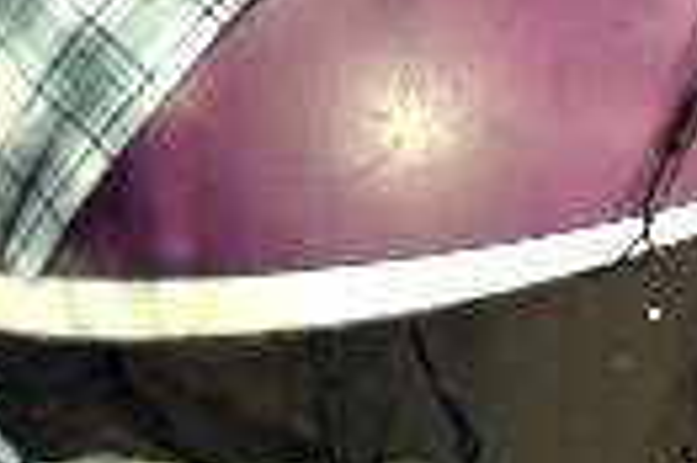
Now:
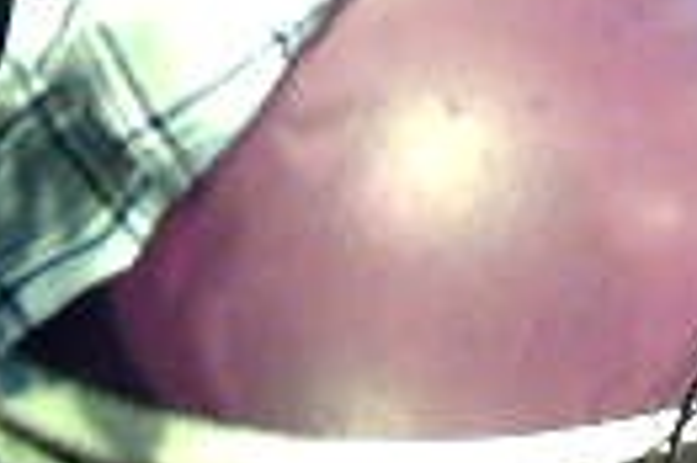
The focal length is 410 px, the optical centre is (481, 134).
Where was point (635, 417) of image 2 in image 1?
[613, 221]
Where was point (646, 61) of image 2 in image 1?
out of view
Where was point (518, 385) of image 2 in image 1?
[529, 198]
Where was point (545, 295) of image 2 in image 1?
[531, 135]
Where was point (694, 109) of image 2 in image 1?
[602, 4]
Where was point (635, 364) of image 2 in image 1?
[602, 180]
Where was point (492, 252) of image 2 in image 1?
[493, 112]
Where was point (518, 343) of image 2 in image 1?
[522, 168]
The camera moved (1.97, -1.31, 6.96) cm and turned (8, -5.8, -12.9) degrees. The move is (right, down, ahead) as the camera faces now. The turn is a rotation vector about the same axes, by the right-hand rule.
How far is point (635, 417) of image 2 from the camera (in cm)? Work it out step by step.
In image 1: (613, 221)
Lens distortion: too large to triangulate
Depth by eye ~ 13.0 cm
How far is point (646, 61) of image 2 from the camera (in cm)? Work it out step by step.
In image 1: out of view, so can't triangulate
Depth by eye ~ 13.0 cm
